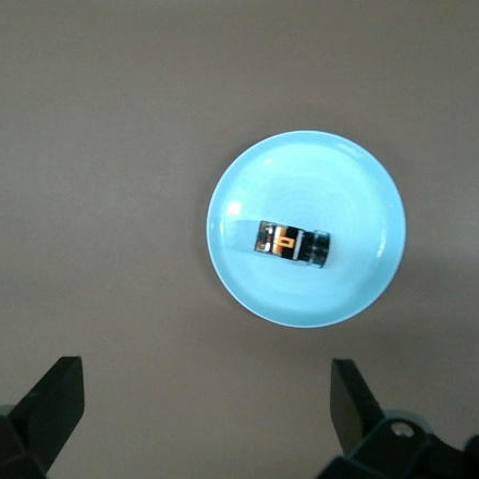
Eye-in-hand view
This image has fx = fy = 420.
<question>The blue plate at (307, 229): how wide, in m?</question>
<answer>~0.189 m</answer>
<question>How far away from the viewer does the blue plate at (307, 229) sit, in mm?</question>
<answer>~416 mm</answer>
